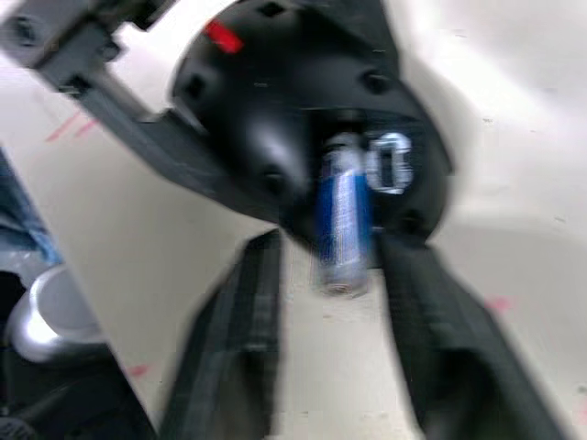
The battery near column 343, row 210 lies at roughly 95 mm from the camera.
